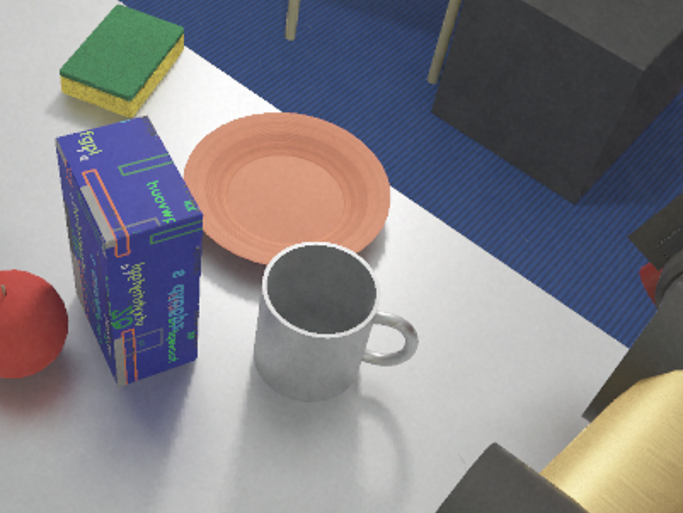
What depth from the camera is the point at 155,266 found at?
0.606 meters

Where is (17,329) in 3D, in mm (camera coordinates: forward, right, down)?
(640, -223, 50)

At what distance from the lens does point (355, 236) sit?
805mm

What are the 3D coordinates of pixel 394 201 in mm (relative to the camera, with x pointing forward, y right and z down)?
(856, 47, -49)

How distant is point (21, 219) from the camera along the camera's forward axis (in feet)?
2.564

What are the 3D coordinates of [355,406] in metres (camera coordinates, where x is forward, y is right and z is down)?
(0.717, 0.010, 0.115)

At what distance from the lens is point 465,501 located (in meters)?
0.307

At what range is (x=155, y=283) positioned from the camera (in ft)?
2.034

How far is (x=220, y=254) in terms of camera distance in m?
0.789

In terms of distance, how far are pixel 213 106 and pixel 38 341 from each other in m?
0.333

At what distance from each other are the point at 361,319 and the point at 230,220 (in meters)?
0.159

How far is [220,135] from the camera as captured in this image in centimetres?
85.0

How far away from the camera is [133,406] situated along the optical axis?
68.9 cm

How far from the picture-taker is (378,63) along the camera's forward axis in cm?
241.9
